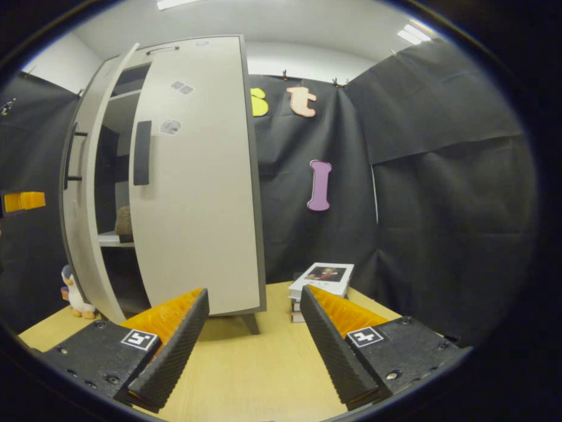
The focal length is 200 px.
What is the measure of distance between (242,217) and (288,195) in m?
0.579

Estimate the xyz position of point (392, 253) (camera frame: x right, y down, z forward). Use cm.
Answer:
(63.7, 25.8, 92.9)

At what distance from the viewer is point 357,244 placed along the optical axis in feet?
3.387

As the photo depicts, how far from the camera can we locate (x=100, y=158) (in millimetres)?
406

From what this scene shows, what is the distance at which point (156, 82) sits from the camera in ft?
0.905

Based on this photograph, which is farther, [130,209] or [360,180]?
[360,180]

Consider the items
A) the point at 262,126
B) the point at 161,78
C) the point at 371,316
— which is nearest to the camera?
the point at 371,316

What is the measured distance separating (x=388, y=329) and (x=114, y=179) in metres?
0.823

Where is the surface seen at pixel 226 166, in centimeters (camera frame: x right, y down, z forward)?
(-10.6, -10.1, 36.5)

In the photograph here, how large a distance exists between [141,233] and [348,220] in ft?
3.158

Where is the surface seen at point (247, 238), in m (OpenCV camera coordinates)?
(-0.067, 0.064, 0.388)

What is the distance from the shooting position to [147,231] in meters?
0.293

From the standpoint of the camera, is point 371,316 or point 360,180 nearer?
point 371,316

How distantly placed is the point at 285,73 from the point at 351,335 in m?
1.419

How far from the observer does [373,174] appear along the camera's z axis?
1006 millimetres

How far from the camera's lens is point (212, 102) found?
13.40 inches

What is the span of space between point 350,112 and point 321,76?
0.404 metres

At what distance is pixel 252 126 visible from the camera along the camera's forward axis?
15.34 inches

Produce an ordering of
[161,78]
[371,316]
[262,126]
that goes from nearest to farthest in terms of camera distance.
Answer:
1. [371,316]
2. [161,78]
3. [262,126]

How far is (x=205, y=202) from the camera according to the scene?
0.348 meters

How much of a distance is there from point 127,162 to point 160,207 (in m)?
0.462

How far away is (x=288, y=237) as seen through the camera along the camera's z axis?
0.956 m

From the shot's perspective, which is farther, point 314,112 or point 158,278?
point 314,112
